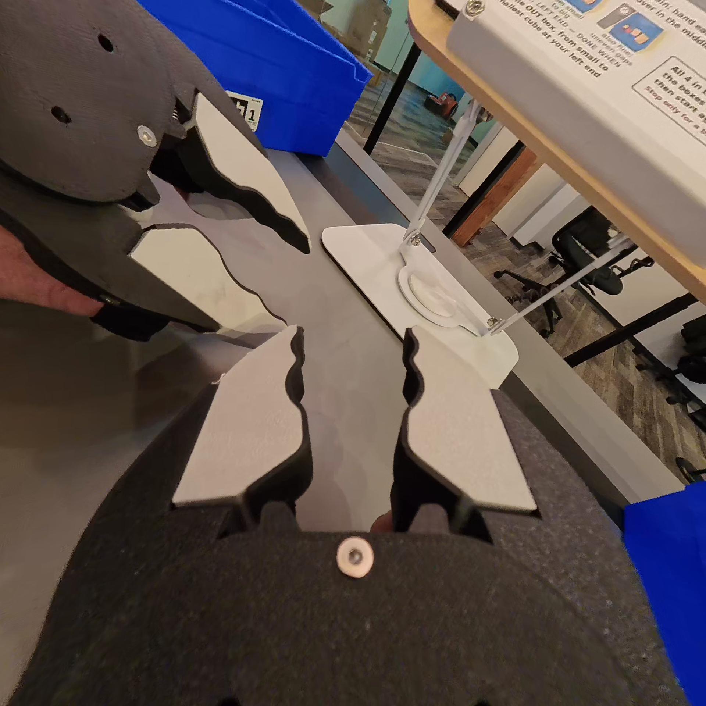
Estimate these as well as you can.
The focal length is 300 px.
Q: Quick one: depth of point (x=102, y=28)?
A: 3.4 in
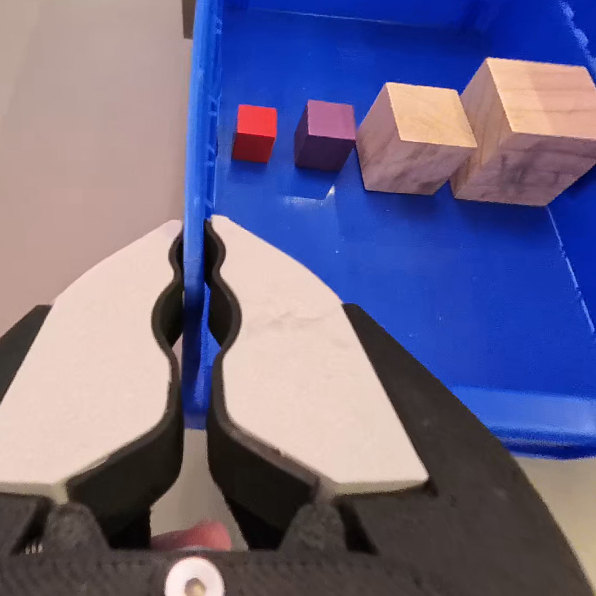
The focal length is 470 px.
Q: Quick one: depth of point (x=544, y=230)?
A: 10.9 in
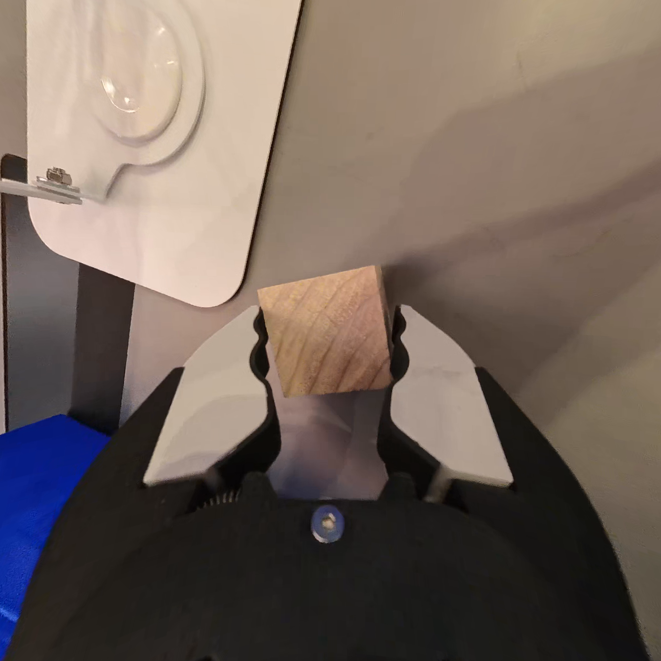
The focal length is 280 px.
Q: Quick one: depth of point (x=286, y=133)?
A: 5.9 in
